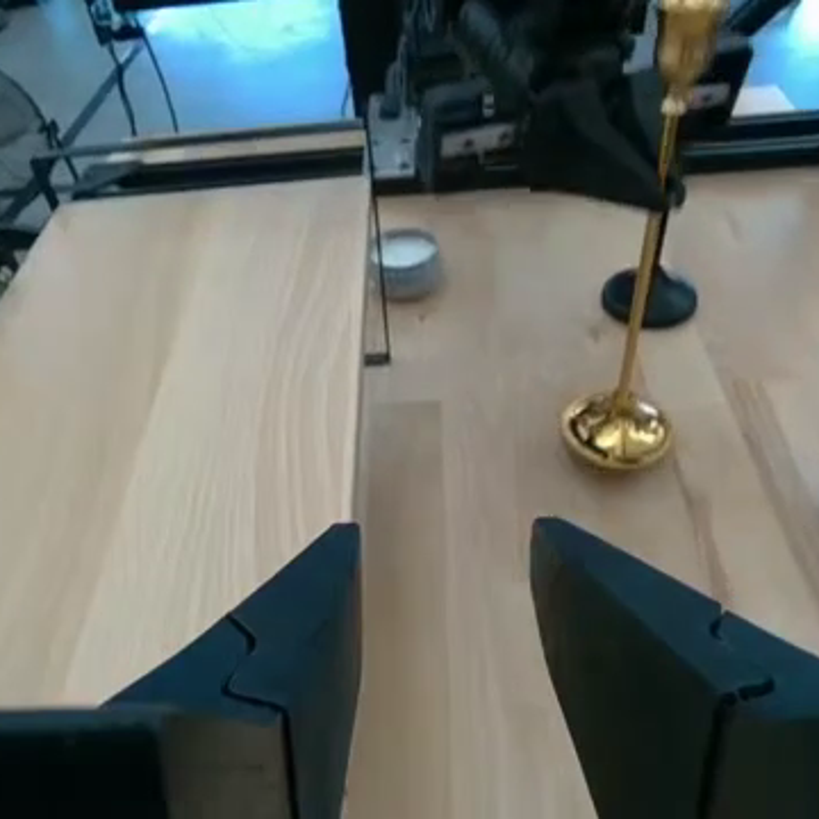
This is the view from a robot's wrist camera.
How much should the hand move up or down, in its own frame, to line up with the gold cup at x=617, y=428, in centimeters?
10.5 down
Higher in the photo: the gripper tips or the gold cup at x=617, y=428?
The gold cup at x=617, y=428.
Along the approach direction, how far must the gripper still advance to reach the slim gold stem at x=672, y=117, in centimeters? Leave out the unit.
24.2
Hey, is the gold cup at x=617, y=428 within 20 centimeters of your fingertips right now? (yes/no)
No.
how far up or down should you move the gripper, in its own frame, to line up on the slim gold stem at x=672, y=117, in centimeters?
6.9 up
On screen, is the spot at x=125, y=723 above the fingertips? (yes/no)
No.
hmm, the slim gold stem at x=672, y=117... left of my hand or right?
right
